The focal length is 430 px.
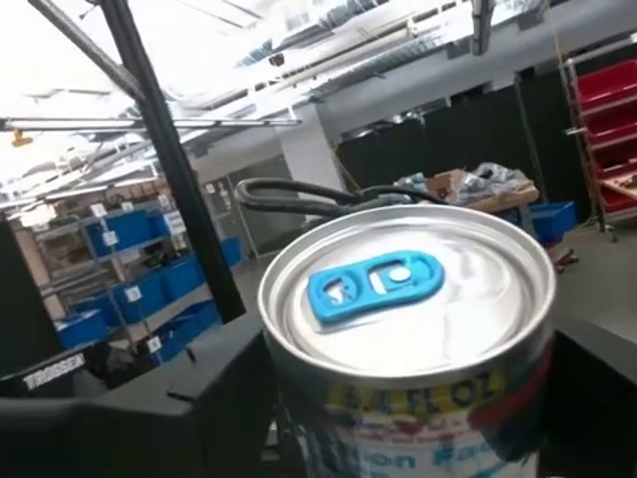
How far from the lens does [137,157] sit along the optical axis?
14.804ft

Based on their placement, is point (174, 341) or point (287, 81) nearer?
point (174, 341)

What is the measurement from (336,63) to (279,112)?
1.148 meters

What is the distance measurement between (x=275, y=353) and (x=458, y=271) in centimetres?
3.7

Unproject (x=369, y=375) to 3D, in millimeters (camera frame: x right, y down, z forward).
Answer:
(8, 21, 66)

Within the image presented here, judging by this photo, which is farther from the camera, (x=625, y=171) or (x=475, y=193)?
(x=625, y=171)

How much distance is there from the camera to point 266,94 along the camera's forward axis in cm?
528.6

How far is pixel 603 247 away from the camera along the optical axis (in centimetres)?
387.3

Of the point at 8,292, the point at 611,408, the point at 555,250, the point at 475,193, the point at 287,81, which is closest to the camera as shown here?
the point at 611,408

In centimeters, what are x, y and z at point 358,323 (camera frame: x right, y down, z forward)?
(0.7, 1.5, 7.6)

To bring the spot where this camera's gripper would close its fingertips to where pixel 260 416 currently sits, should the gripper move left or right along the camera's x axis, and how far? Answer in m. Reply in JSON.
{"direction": "left", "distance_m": 0.029}

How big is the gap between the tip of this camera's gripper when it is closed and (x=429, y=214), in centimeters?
3.0

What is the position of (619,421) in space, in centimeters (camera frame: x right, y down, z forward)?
(4.7, 2.8, 6.3)

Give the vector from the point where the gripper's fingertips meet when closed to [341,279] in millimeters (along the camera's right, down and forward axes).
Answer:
(-13, -11, -24)

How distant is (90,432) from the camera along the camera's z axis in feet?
0.129

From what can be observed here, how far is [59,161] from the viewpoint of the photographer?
4.177m

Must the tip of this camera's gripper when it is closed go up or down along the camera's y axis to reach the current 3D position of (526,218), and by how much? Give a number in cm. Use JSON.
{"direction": "up", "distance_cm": 14.8}

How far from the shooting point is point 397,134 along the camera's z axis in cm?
468.6

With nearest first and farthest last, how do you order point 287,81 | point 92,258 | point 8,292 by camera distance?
point 8,292, point 92,258, point 287,81

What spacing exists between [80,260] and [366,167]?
9.783ft

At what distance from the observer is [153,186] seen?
13.655 feet

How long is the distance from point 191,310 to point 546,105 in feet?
13.753

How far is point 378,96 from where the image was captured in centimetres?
527.4

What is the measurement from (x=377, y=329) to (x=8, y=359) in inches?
90.25

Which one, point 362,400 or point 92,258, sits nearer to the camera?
point 362,400

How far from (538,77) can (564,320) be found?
4699 millimetres

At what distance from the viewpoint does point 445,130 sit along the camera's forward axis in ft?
14.607
